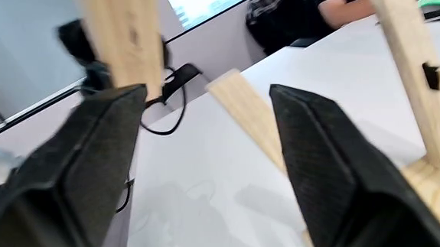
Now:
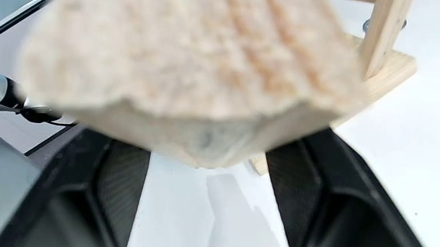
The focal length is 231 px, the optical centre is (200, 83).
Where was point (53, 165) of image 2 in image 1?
on the gripper
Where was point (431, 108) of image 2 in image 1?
out of view
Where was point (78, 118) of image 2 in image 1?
on the gripper
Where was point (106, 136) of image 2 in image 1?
on the gripper
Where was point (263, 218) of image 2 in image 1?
out of view
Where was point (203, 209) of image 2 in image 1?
out of view
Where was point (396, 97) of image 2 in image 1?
out of view
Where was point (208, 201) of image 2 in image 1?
out of view
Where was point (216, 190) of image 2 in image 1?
out of view
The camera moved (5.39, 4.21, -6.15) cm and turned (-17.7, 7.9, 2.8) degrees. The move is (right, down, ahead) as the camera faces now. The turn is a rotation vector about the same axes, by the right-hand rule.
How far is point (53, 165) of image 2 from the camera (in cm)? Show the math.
Match in image 1: it moves with the camera, so can't triangulate
Depth ≈ 5.7 cm
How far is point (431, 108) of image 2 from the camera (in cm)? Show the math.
Match in image 1: out of view, so can't triangulate
Depth ≈ 25.9 cm
